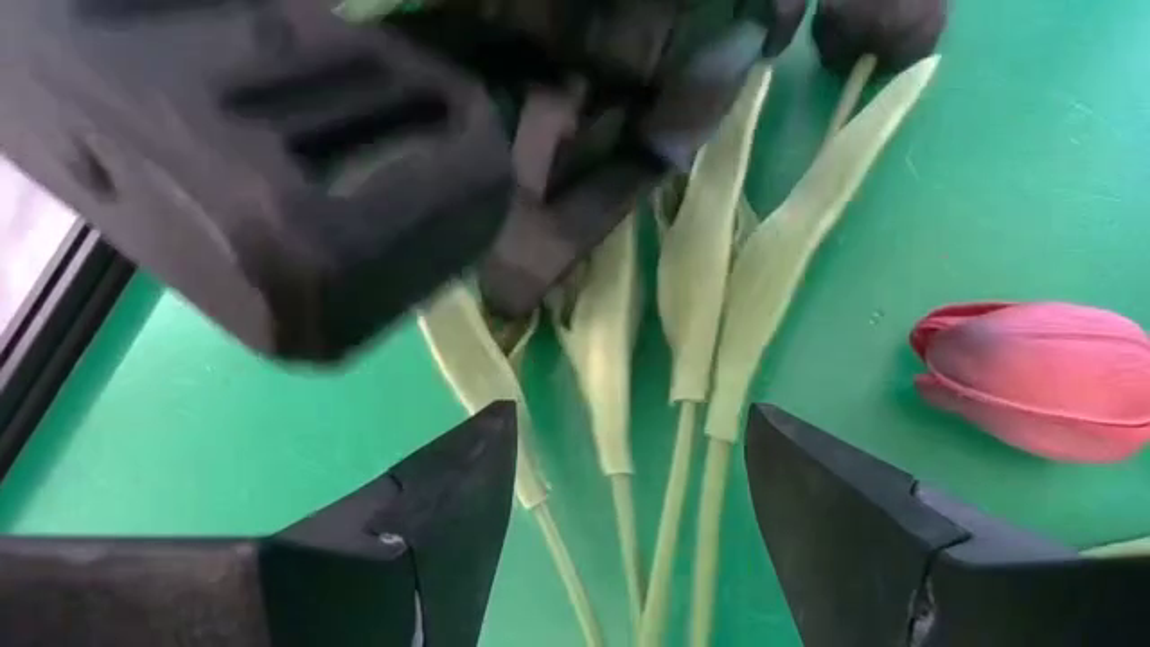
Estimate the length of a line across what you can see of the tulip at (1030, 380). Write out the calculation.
Actual span ≈ 3.3 cm
Edges: (1030, 304), (1030, 452)
Apparent span = 452 − 304 = 148 px
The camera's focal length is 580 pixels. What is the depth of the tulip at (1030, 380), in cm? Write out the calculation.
Depth = focal length × actual span / apparent span = 580 × 3.3 / 148 = 12.9 cm
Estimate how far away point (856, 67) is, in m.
0.18
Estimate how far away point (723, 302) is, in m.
0.16
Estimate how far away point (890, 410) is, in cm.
15.5
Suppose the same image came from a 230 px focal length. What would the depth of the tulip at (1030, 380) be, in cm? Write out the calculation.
Depth = focal length × actual span / apparent span = 230 × 3.3 / 148 = 5.1 cm
